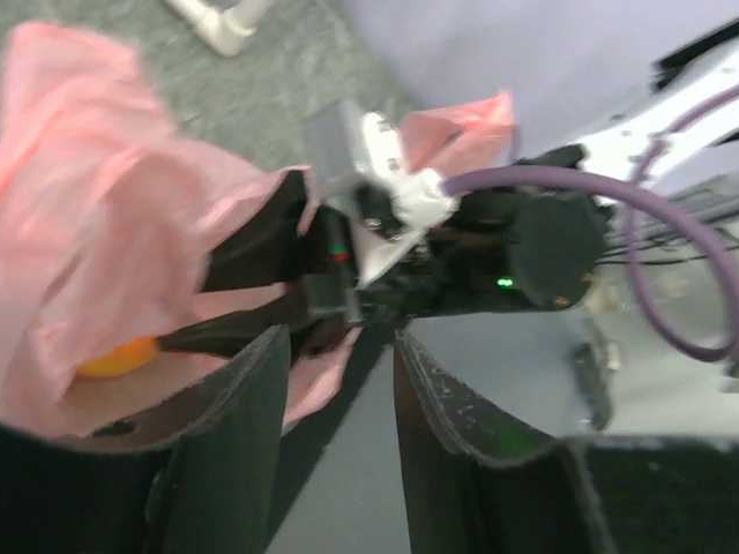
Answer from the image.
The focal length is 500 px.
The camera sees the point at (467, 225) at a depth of 269 millimeters.
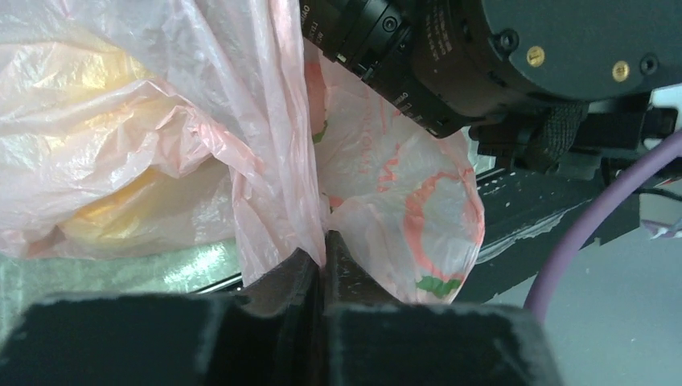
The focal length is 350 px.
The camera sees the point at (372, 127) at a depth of 239 millimeters.
